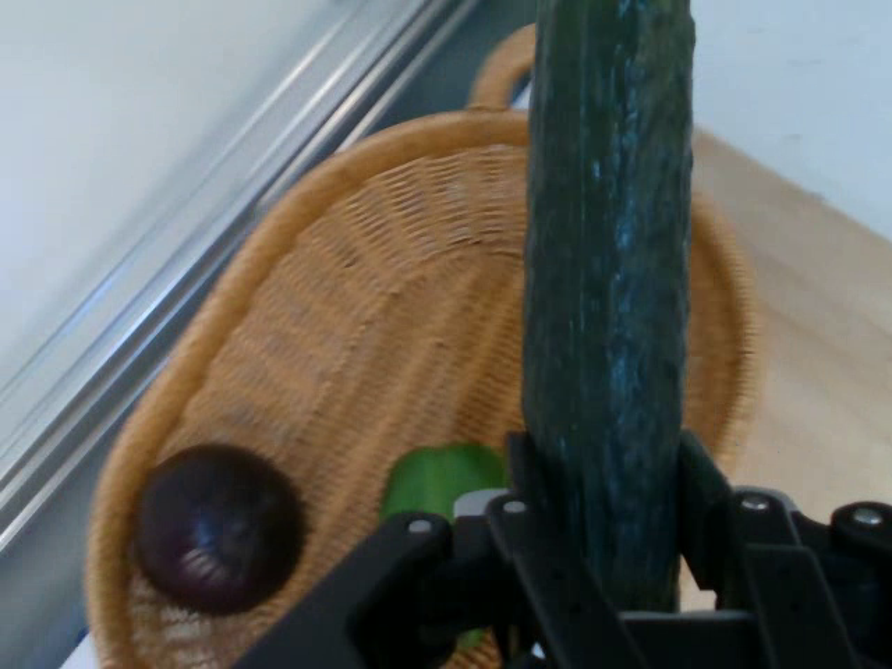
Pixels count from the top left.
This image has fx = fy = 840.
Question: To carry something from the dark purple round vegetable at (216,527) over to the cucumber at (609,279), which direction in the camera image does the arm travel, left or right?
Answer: right

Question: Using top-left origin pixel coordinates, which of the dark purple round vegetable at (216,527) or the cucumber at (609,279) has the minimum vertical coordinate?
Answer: the cucumber

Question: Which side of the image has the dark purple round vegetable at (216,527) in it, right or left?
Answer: left

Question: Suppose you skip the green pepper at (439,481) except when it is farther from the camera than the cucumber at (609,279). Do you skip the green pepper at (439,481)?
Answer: no

